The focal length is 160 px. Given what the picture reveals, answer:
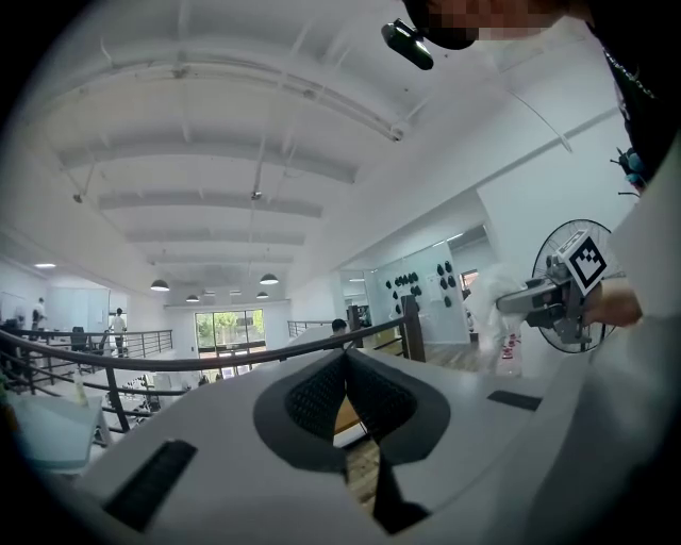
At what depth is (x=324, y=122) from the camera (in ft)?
5.670

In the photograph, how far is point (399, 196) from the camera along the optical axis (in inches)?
79.08

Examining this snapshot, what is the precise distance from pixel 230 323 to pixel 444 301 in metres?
7.777

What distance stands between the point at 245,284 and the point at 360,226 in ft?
19.253

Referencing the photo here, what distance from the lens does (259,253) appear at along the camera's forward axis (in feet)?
17.388

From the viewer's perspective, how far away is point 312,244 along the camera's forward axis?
4594 millimetres

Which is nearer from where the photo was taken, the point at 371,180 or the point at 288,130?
the point at 288,130

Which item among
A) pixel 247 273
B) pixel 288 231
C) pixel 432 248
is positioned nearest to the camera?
pixel 432 248

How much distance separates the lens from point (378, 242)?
2424 millimetres

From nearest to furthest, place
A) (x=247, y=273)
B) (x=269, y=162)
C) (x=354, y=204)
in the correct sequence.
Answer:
1. (x=269, y=162)
2. (x=354, y=204)
3. (x=247, y=273)

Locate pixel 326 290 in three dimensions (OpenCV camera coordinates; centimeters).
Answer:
(-42.7, 51.9, 439.2)

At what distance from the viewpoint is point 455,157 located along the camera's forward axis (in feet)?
4.273

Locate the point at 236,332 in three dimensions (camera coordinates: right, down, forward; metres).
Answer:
(-4.558, 2.674, 6.023)

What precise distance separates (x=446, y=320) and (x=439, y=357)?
0.953m

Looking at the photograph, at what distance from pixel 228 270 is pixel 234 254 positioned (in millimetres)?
1439

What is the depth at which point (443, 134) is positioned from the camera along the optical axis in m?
1.362

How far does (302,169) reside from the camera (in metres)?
2.322

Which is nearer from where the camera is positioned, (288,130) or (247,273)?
(288,130)

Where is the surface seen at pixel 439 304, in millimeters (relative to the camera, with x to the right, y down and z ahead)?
(2277, 781, 3345)

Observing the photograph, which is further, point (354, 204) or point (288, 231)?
point (288, 231)

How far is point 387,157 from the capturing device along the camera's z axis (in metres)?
2.126

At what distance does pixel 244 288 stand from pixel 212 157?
572.0 cm

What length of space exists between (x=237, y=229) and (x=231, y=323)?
437.9cm
